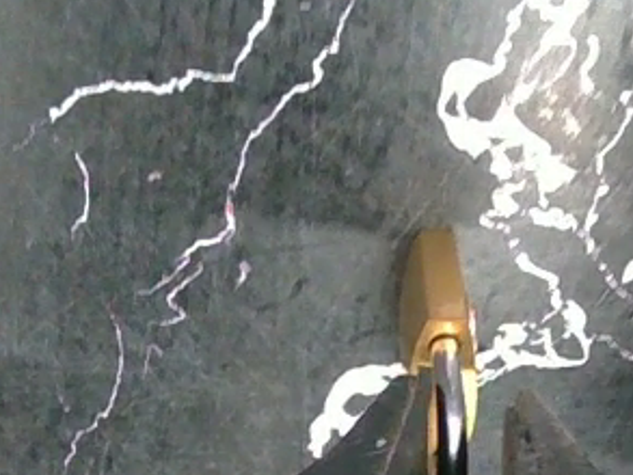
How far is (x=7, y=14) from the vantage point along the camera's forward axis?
0.163 meters

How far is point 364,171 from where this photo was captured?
6.82 inches

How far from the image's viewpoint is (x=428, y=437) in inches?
5.06

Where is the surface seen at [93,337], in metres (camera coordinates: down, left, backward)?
(0.020, 0.043, -0.194)

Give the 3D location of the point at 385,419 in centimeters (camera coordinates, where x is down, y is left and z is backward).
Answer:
(2.3, -0.9, -12.0)

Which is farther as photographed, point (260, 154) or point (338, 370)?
point (338, 370)

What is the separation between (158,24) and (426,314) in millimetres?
65

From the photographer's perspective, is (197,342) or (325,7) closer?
(325,7)

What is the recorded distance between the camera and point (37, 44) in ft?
0.542

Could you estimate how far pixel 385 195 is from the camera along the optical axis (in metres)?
0.175

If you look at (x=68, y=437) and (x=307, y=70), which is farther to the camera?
(x=68, y=437)

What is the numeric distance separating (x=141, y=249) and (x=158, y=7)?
47mm

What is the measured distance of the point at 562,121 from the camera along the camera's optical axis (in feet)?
0.544

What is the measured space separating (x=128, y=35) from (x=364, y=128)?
0.042 metres

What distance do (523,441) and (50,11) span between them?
0.105m

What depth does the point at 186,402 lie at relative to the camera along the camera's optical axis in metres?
0.201

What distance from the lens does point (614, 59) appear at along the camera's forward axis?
0.522ft

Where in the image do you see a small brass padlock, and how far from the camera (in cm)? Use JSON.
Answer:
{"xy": [437, 303], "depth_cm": 15.7}
